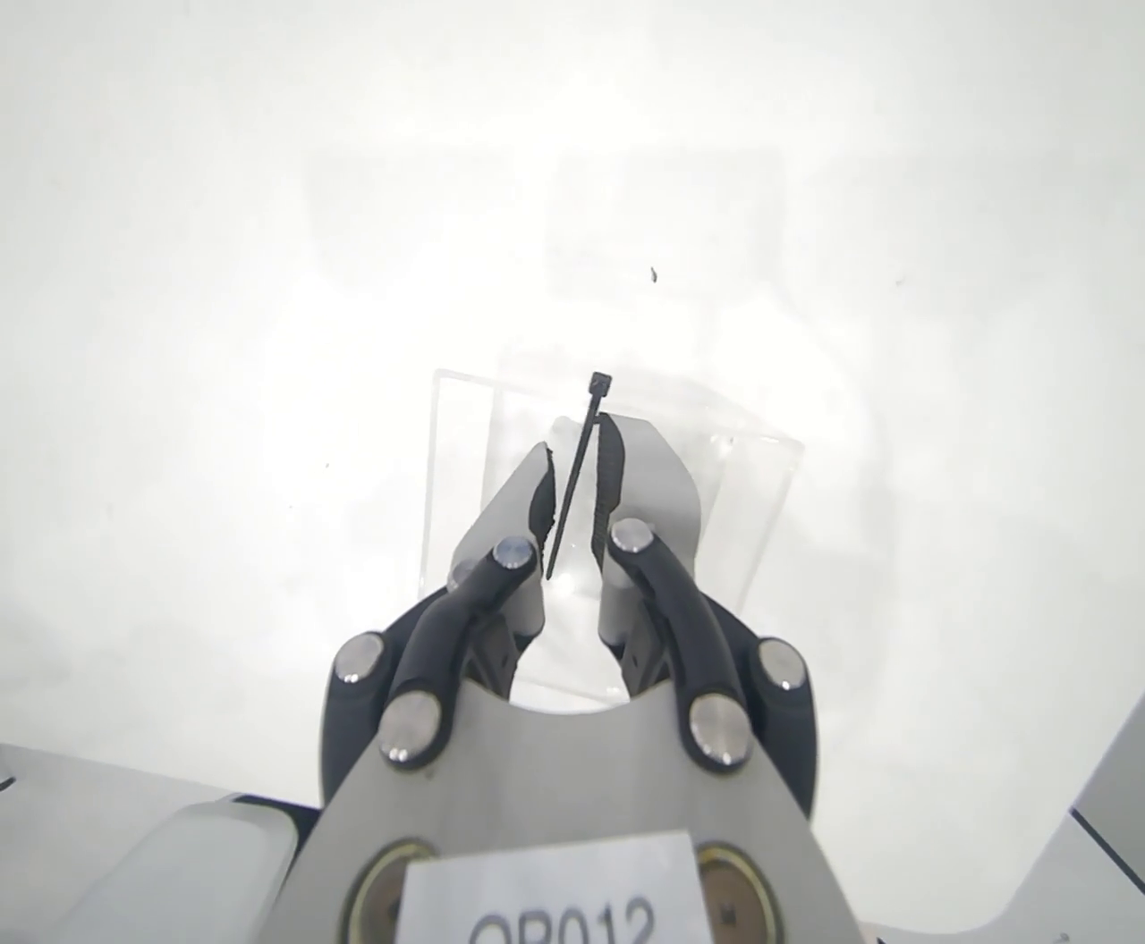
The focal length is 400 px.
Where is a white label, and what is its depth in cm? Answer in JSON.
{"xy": [633, 889], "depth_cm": 4.4}
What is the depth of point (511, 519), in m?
0.096
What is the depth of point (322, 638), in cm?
18.9
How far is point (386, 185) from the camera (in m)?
0.128
